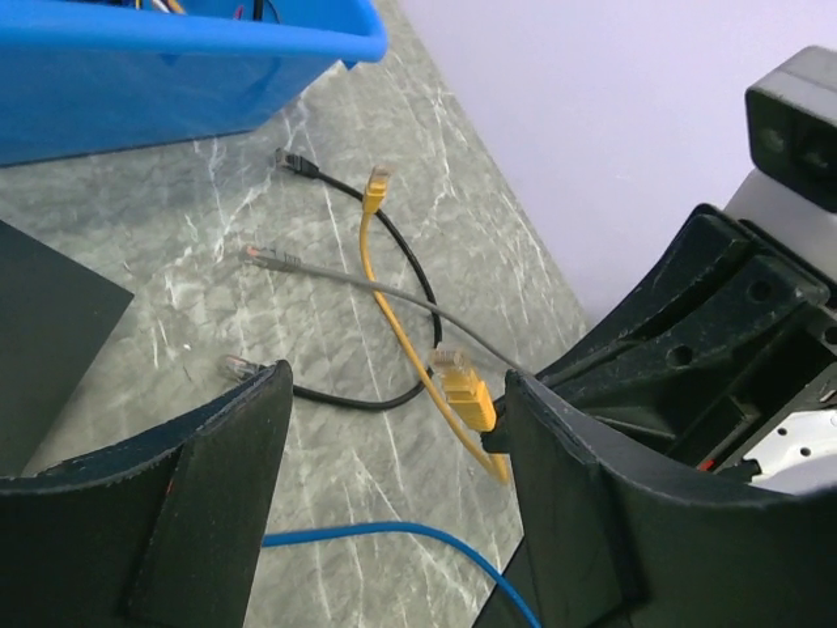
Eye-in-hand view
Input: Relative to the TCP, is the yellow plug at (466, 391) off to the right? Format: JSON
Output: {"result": true}
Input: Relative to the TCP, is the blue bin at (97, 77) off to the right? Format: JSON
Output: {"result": false}
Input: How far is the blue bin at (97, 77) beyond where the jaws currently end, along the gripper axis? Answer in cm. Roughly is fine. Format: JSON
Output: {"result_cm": 14}
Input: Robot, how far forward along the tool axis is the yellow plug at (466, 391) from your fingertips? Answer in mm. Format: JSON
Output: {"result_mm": 12}
